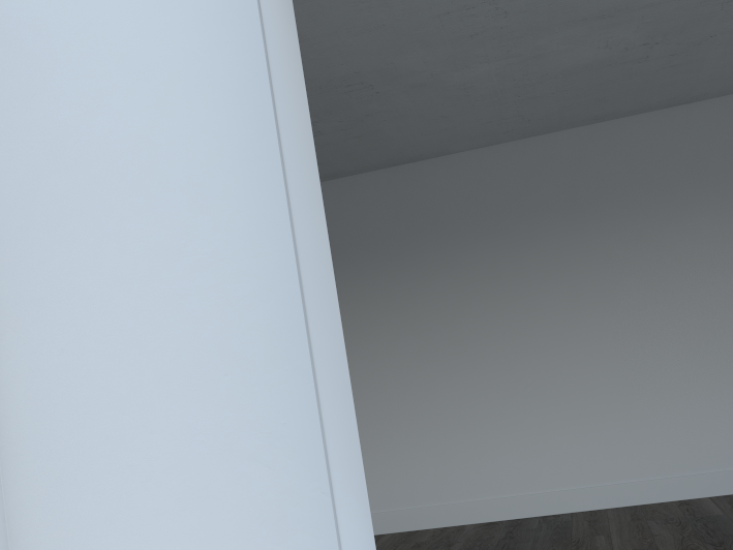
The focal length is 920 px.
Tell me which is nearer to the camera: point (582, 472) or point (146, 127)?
point (146, 127)

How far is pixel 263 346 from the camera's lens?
8.74 feet

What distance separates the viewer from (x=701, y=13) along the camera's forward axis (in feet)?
18.8

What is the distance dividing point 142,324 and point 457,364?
5.50m

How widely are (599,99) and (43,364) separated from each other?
5495mm

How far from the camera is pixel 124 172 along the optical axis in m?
2.82

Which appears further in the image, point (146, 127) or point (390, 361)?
point (390, 361)

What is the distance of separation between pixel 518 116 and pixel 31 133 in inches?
199

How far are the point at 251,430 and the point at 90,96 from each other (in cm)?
116

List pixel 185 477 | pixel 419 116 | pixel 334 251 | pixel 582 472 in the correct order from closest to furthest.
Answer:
pixel 185 477
pixel 419 116
pixel 582 472
pixel 334 251

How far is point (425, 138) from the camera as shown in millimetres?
7540

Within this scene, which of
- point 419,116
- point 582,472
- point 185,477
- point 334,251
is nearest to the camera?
point 185,477

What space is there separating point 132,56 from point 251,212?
0.64m

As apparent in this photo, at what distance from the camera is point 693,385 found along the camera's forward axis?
24.9ft

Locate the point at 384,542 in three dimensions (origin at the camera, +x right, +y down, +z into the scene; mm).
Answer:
(147, 2235, 7590)

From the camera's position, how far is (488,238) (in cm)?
806

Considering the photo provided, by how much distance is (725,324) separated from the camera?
756 cm

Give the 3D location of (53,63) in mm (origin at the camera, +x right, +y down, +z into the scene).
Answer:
(-993, -669, 2909)

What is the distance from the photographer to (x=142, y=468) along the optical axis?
2.72 m

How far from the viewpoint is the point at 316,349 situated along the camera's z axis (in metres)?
2.32

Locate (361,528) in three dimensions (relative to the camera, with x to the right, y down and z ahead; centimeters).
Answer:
(-1, 68, 242)

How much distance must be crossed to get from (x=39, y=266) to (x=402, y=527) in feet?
18.9

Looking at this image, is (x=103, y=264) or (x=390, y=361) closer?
(x=103, y=264)
